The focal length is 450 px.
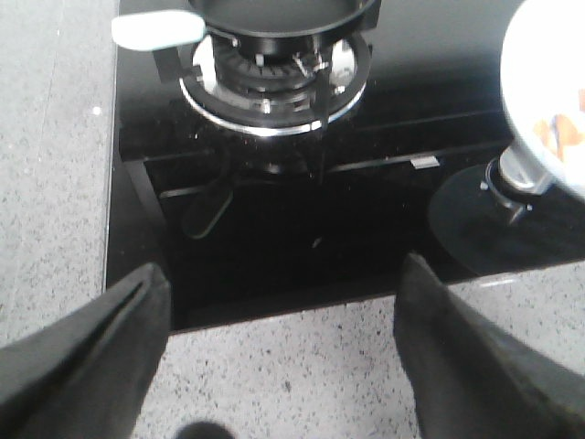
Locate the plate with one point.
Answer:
[535,82]

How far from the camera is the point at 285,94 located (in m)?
0.385

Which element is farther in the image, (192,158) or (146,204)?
(192,158)

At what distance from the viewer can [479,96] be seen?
0.411 meters

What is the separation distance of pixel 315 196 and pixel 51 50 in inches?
12.57

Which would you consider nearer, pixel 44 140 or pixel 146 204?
pixel 146 204

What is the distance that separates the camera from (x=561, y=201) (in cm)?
34.2

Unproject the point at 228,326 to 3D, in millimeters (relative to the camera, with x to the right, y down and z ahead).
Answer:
(-41, 82, 287)

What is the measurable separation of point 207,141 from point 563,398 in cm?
34.3

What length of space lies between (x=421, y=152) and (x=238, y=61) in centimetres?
17.3

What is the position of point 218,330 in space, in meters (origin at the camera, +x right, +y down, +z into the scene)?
(-0.047, 0.083, 0.285)

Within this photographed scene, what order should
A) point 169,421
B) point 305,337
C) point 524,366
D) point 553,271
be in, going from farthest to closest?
point 553,271, point 305,337, point 169,421, point 524,366

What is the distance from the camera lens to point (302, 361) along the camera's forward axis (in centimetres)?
27.5

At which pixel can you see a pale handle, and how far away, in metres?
(156, 30), 0.293 metres

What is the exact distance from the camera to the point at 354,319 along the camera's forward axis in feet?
0.956

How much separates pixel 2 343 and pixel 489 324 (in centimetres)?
30.2

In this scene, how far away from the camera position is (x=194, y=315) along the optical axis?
0.951 ft

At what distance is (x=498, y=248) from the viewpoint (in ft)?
1.045

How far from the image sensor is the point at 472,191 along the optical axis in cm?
34.8
